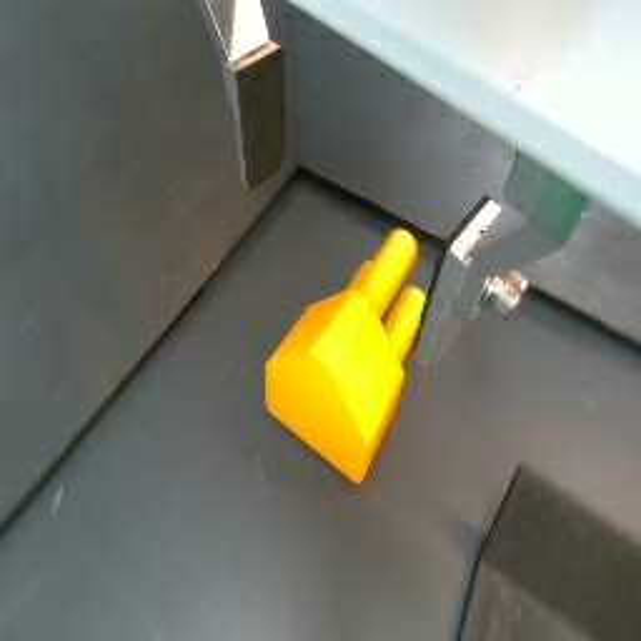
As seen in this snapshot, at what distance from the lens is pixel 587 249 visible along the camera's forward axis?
0.835 ft

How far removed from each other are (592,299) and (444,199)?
0.355 feet

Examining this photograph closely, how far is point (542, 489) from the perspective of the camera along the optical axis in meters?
0.176

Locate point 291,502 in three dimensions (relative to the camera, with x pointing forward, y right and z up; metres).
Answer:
(0.208, -0.011, -0.071)

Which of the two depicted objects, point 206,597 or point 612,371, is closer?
point 206,597

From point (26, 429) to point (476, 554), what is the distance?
23.7cm

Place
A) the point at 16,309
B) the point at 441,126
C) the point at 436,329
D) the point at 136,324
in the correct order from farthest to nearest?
the point at 441,126 → the point at 136,324 → the point at 16,309 → the point at 436,329

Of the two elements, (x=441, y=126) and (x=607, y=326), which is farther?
(x=441, y=126)

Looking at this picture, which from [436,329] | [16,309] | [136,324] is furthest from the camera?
[136,324]

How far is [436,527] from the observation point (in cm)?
20.3

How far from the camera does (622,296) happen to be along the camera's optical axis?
0.249 m

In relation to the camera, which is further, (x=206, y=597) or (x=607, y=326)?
(x=607, y=326)

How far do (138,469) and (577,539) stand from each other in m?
0.218

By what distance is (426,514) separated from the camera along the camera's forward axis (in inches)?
8.10

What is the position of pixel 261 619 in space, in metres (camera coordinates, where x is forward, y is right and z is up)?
(0.183, -0.024, -0.104)

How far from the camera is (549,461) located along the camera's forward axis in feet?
0.720

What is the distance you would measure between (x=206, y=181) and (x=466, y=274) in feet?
0.692

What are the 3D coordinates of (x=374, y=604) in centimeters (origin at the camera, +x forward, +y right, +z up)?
(18.6, 2.9, -10.1)

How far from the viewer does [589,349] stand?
256 millimetres

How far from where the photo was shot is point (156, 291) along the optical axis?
0.247m

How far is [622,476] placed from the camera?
0.216m

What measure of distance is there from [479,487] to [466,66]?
18.8cm

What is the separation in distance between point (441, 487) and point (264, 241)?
0.178 meters
